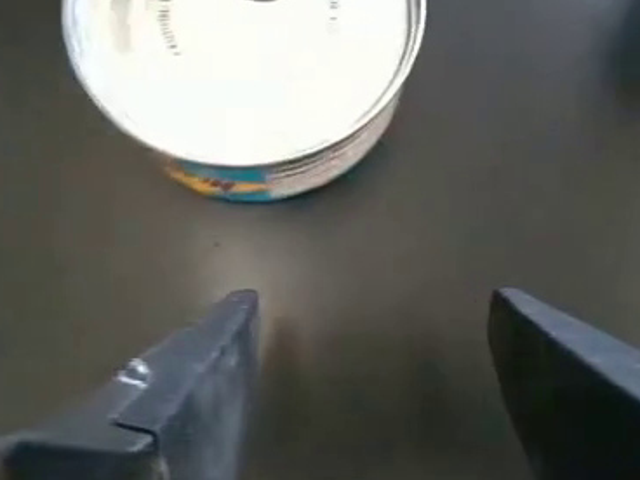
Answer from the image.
Tell me the sideways distance I'd have to cover to line up with the silver-lidded tin at (246, 14).
(A) right 3.0 centimetres
(B) left 3.0 centimetres
-> B
Along the gripper's pointing direction, would the silver-lidded tin at (246, 14) lie beyond a 2 centimetres advance?
(A) No
(B) Yes
-> B
